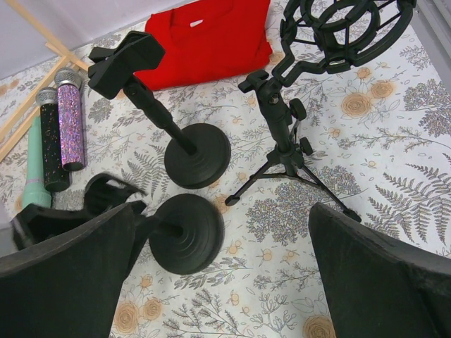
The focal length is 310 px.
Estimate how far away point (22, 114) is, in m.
0.63
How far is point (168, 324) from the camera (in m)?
0.40
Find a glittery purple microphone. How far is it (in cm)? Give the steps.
Position in the image: (67, 79)
Endpoints: (59, 119), (82, 118)
Span in the image = √((82 - 59)² + (119 - 118)²) = 23 px
Real span ≈ 4.2 cm
Depth = focal length × real span / span in the image = 310 × 4.2 / 23 = 56.6 cm
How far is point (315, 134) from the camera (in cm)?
43.6
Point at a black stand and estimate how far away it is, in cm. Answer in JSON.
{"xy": [198, 151], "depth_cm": 46.7}
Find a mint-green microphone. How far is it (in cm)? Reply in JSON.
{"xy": [36, 195], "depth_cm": 52.1}
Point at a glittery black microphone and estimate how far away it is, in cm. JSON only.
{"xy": [56, 176], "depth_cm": 53.2}
